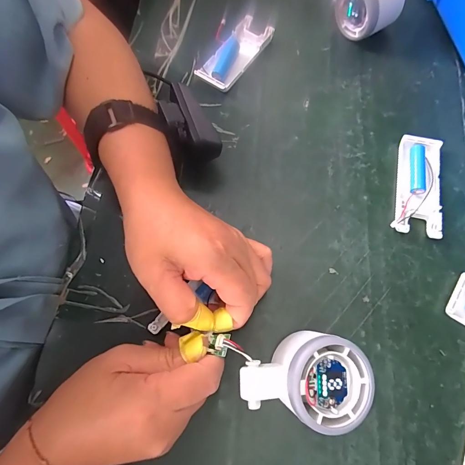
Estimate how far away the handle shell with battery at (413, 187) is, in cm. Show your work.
Edges: (417, 136), (406, 233)
Physical size ≈ 9.5 cm
Apparent size = √((417 − 406)² + (233 − 136)²) = 98 px
Focal length ≈ 310 px
Depth = focal length × physical size ÷ apparent size = 310 × 9.5 ÷ 98 = 30.1 cm
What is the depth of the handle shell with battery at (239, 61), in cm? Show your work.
Edges: (268, 25), (212, 86)
Physical size ≈ 9.4 cm
Apparent size = √((268 − 212)² + (86 − 25)²) = 83 px
Depth = focal length × physical size ÷ apparent size = 310 × 9.4 ÷ 83 = 35.1 cm
